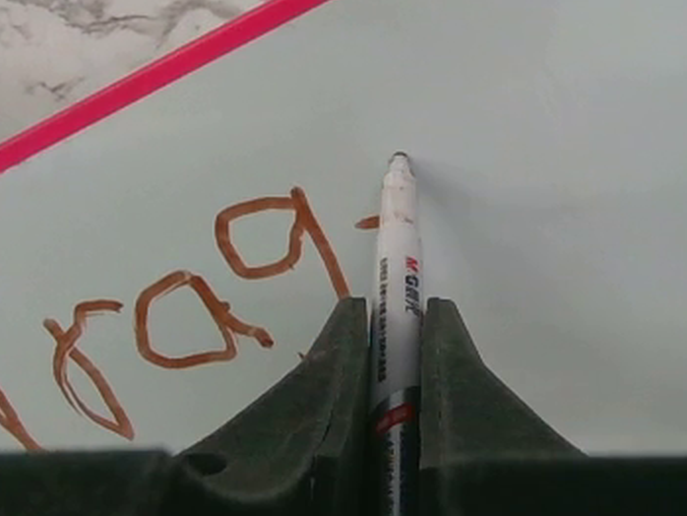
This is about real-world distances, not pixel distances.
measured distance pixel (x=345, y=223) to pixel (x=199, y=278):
40 millimetres
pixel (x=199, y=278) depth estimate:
200 millimetres
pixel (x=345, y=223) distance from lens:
190 millimetres
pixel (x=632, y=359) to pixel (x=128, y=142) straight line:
138 millimetres
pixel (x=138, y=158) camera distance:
188 millimetres
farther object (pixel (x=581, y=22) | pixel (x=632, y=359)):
pixel (x=632, y=359)
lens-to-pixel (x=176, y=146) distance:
186 millimetres
